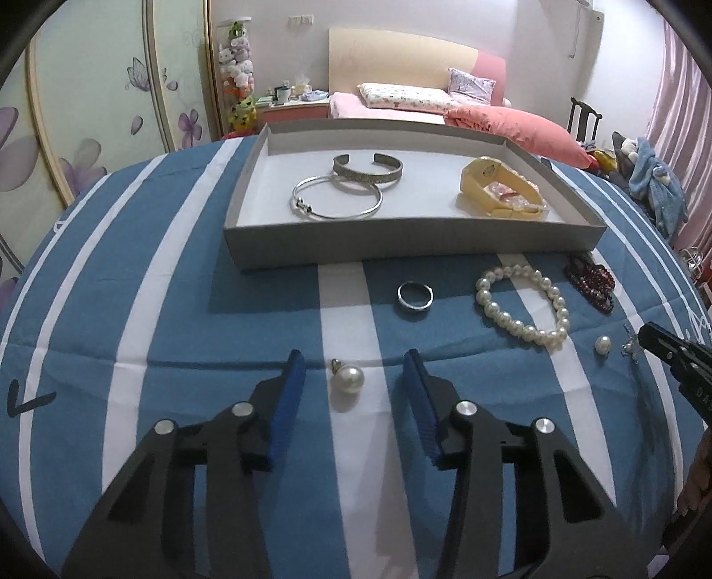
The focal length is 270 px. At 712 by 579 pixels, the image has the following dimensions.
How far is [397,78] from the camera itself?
5.142ft

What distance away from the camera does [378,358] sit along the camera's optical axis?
130 millimetres

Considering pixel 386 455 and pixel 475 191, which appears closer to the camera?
pixel 386 455

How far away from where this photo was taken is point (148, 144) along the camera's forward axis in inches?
33.88

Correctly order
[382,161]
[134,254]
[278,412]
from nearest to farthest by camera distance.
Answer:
[278,412]
[134,254]
[382,161]

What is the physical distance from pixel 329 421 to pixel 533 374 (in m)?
0.112

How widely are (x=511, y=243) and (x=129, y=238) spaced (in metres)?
0.318

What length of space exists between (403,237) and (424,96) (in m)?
1.816

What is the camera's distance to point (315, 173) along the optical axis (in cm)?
24.0

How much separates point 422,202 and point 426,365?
0.143 meters

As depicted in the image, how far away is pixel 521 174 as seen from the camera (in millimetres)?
284

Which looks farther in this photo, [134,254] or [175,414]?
[134,254]

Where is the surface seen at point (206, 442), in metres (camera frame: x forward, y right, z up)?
(0.062, -0.044, -0.044)

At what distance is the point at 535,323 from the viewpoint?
14.6 cm

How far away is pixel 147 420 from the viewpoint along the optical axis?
3.80 inches

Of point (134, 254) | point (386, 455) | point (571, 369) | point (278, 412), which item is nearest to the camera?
point (278, 412)

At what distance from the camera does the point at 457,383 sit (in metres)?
0.122

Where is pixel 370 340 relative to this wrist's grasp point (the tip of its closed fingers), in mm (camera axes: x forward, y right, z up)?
(5, 8, 10)

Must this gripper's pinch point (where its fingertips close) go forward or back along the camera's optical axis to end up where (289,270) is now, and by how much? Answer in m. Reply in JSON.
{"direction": "forward", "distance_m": 0.032}

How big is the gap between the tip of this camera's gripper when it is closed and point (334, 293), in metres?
0.042

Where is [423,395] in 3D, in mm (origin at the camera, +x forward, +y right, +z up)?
(89, 24, -37)

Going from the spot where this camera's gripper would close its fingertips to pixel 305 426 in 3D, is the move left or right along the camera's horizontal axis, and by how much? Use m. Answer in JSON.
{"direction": "left", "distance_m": 0.022}

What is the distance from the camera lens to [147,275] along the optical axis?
0.156m

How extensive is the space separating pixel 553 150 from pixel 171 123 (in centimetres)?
191.8

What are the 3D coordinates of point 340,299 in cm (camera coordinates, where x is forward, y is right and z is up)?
(15.1, -0.8, -0.5)

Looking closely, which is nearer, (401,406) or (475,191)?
(401,406)

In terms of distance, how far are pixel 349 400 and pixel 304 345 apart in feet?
0.116
